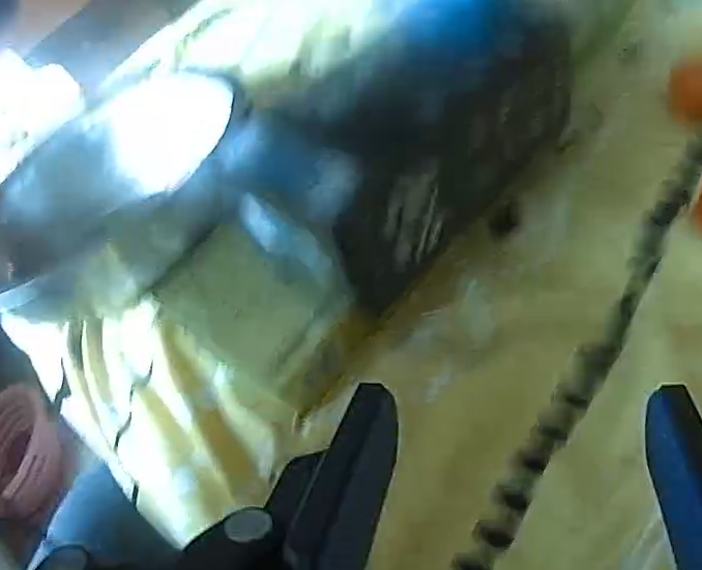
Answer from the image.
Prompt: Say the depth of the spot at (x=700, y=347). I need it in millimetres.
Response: I'd estimate 252 mm.

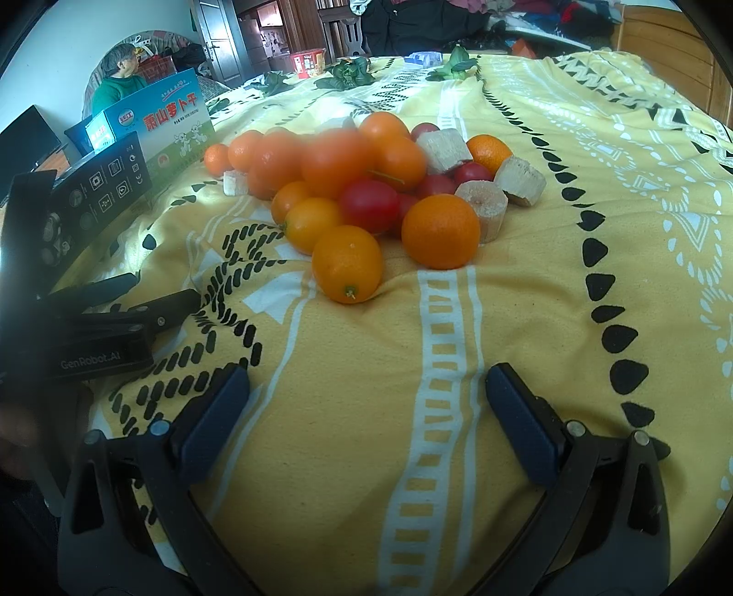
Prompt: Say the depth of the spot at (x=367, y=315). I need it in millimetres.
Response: I'd estimate 119 mm.

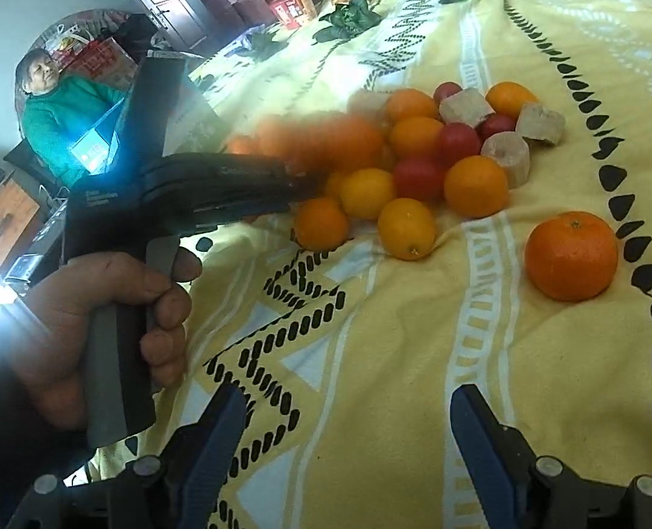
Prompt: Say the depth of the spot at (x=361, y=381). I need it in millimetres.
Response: I'd estimate 150 mm.

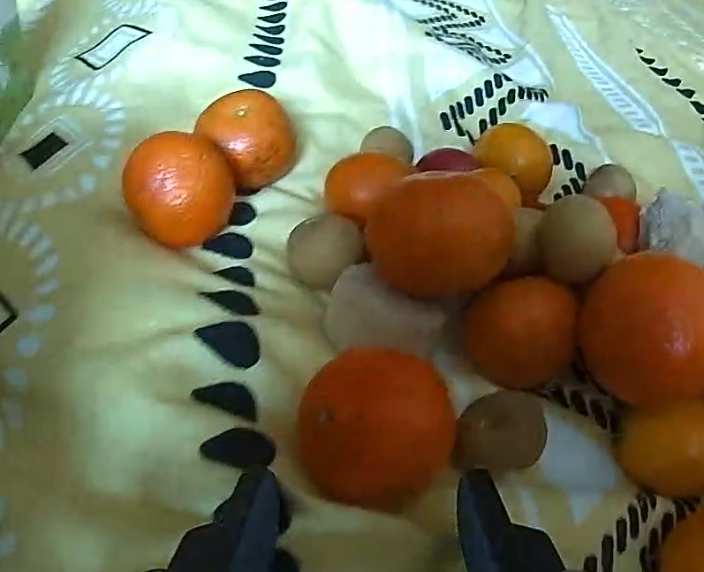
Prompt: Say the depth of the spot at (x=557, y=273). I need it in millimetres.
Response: I'd estimate 150 mm.

